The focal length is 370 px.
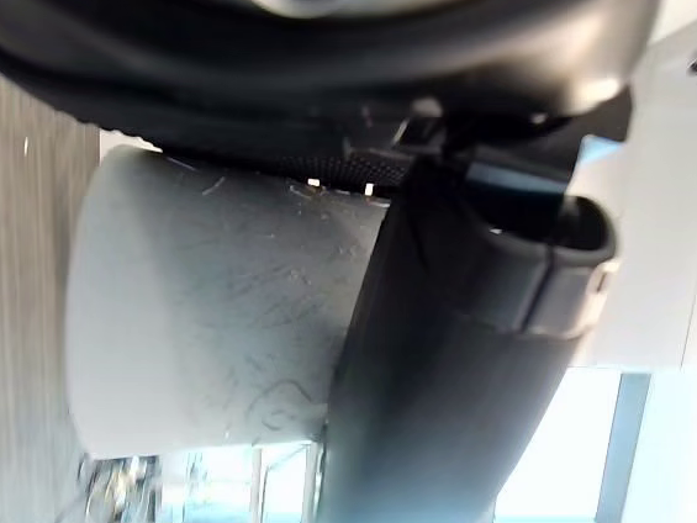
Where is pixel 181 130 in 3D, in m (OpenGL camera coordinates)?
(-0.027, 0.022, -0.062)

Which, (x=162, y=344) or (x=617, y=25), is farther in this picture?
(x=162, y=344)

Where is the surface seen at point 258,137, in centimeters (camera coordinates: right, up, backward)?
(-1.5, 2.0, -6.2)

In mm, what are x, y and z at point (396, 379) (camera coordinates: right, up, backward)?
(8, -21, -65)

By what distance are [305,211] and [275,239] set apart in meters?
0.01

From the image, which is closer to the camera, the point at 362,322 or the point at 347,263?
the point at 362,322

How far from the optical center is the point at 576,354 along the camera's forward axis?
61 mm

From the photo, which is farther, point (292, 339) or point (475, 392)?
point (292, 339)

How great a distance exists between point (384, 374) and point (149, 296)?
5.5cm

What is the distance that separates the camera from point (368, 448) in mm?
71

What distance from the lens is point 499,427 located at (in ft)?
0.21

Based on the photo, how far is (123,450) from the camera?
0.08m

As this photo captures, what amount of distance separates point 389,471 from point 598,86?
7.1cm

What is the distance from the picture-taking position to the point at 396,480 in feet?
0.23

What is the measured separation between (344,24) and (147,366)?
7.8 centimetres

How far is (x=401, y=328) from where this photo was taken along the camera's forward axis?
63mm

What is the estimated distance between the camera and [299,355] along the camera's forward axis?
0.09 metres

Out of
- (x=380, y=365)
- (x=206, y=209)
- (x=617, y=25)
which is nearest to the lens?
(x=617, y=25)

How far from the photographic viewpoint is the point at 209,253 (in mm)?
87

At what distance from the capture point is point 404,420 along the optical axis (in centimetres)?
6.6

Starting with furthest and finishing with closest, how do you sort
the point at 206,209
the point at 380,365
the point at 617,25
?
the point at 206,209 > the point at 380,365 > the point at 617,25

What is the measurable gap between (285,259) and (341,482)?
0.165 ft

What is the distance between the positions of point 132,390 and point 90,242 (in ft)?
0.11
